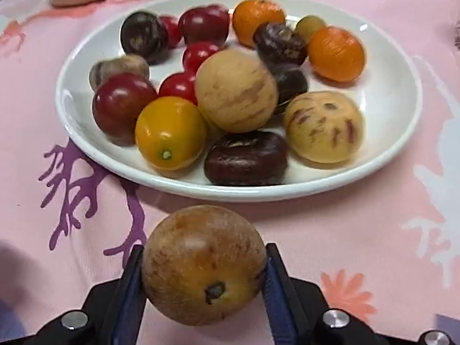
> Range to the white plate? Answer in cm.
Around 22.1 cm.
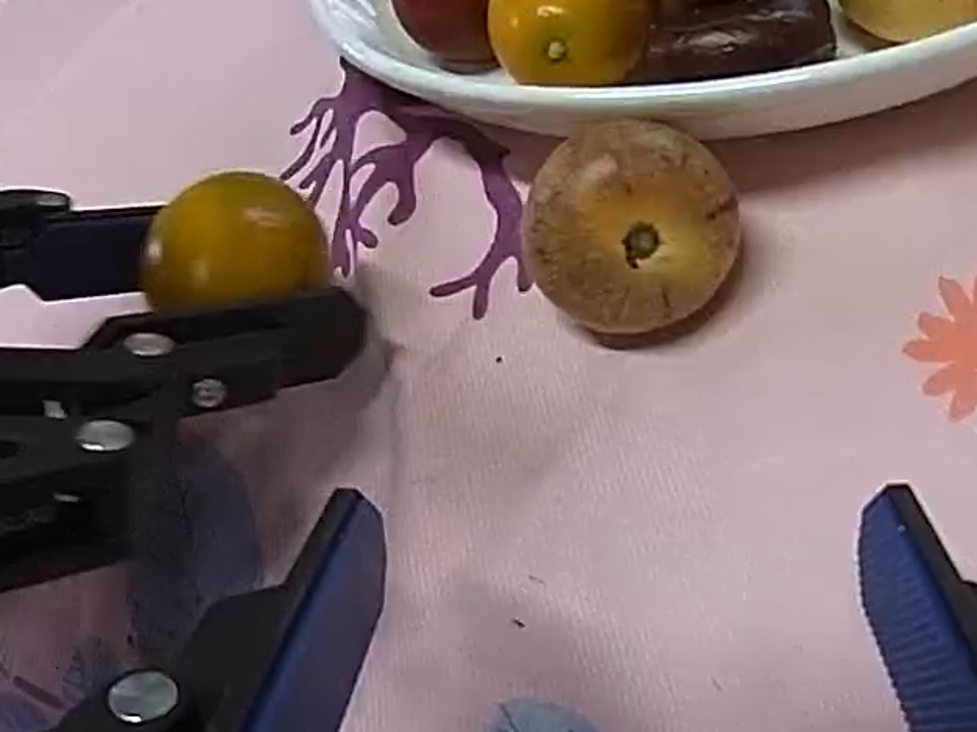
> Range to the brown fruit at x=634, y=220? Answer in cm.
Around 17.5 cm.
